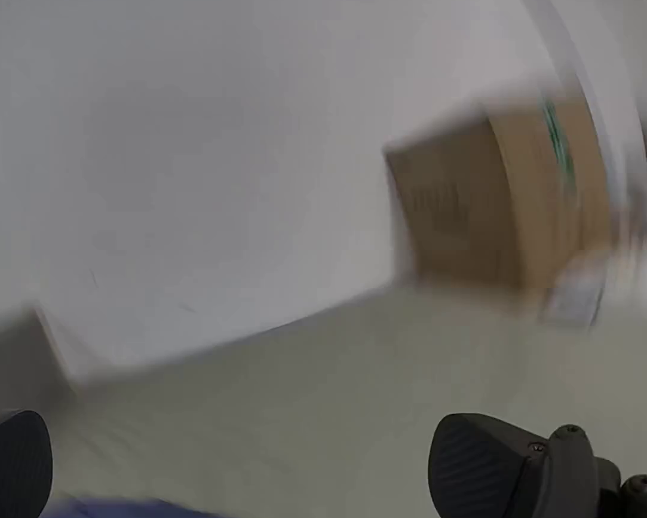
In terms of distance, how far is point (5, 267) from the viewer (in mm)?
939

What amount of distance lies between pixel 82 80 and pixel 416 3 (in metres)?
1.522

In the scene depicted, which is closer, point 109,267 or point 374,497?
point 374,497

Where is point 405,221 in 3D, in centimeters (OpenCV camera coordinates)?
(34.0, -14.7, 137.3)

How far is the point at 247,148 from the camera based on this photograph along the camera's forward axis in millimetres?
1171

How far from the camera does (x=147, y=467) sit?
50.5 cm

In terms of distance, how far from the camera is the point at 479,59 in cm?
141.8

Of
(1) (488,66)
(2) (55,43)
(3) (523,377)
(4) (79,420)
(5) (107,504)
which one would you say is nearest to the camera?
(5) (107,504)

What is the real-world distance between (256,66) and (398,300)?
99.2 cm

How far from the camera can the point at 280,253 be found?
1250 millimetres

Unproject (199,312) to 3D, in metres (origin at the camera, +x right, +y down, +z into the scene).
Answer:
(-0.457, 0.205, 1.193)

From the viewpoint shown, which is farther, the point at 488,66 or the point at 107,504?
the point at 488,66

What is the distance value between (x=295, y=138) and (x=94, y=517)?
1.257 m

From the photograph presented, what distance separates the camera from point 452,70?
54.24 inches

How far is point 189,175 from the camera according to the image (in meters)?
1.123

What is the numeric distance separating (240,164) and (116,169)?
1.530 feet

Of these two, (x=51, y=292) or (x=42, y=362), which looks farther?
(x=51, y=292)

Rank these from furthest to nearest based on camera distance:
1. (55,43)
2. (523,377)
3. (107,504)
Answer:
(55,43) > (523,377) > (107,504)

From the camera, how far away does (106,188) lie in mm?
1039

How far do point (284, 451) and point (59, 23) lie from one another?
5.580 ft

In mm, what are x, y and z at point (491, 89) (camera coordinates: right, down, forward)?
(878, -804, 1450)

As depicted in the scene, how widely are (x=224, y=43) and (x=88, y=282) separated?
1.076m

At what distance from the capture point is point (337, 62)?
1.227 m
